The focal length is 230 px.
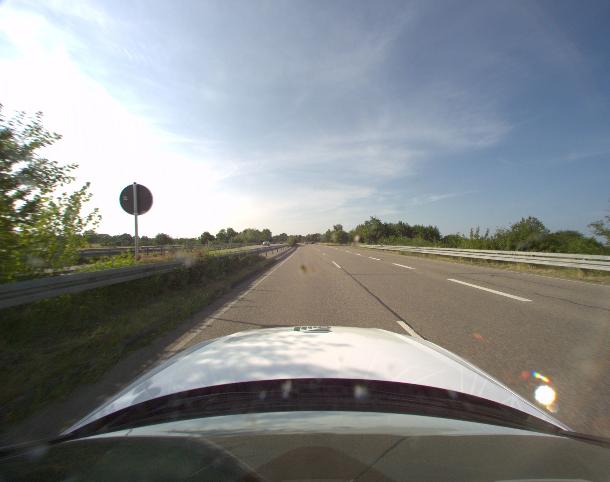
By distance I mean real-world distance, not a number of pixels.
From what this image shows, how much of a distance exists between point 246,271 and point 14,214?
7707 mm

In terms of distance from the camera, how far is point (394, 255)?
918 inches

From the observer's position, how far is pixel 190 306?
4913mm

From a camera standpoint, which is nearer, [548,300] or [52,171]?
[52,171]

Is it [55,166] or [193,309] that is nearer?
[55,166]

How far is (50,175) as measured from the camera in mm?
2916

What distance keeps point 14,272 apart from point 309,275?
8.06 m

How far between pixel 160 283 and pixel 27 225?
2990mm

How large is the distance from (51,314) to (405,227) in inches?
3344

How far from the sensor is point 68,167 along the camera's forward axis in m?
2.94

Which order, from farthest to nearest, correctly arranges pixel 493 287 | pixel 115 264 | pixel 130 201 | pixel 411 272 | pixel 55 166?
pixel 411 272
pixel 493 287
pixel 130 201
pixel 115 264
pixel 55 166

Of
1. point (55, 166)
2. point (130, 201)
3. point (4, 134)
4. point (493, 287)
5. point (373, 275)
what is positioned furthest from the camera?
point (373, 275)

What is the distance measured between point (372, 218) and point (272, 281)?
198ft

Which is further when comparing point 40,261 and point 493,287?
point 493,287

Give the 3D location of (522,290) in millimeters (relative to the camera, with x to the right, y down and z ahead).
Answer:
(6305, 1479, 6760)

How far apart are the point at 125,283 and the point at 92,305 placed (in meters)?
0.93

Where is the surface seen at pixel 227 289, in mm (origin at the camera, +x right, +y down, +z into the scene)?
(-2521, 1515, 7031)

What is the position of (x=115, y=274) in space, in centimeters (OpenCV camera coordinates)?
(-386, 68, 454)

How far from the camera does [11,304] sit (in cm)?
293

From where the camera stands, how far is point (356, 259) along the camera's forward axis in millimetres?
18337

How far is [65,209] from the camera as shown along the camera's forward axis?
11.3ft

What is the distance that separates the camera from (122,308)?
4435 mm

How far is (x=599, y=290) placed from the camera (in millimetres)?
6651
